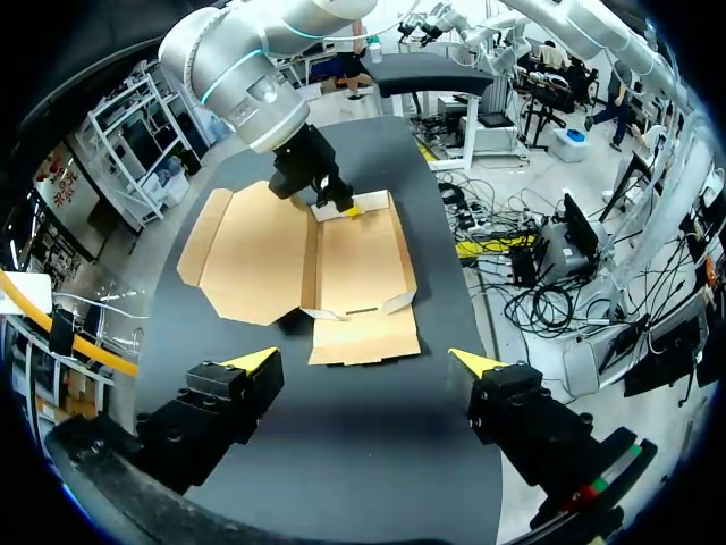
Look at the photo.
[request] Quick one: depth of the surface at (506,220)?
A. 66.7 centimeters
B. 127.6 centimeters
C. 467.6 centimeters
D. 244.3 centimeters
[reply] B. 127.6 centimeters
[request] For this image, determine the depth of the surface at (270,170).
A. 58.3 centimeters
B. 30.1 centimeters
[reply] A. 58.3 centimeters
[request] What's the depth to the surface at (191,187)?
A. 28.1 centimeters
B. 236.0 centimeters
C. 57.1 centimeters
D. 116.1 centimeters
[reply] B. 236.0 centimeters
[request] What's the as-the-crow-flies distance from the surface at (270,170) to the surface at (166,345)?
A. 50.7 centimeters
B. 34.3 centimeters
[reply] A. 50.7 centimeters
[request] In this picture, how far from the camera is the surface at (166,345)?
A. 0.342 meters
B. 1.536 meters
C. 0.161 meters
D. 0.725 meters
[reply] A. 0.342 meters
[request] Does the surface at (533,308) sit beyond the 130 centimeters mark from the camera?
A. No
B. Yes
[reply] A. No
